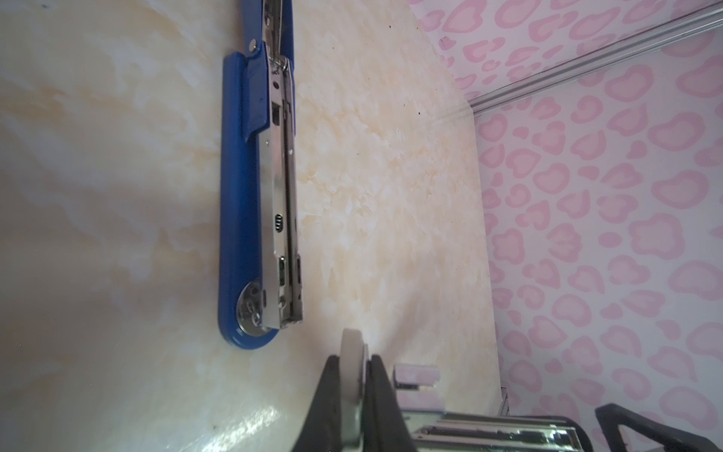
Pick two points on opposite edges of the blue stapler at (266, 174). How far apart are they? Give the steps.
Physical size ≈ 3.8 cm
Endpoints: (221, 174), (295, 174)
Size in pixels = 295 − 221 = 74 px
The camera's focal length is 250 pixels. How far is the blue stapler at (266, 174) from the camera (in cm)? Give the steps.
Distance = focal length × physical size ÷ size in pixels = 250 × 3.8 ÷ 74 = 12.8 cm
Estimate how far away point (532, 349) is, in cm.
64.4
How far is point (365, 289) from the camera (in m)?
0.227
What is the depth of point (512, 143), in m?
0.685
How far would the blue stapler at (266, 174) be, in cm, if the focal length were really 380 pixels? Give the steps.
Distance = focal length × physical size ÷ size in pixels = 380 × 3.8 ÷ 74 = 19.5 cm
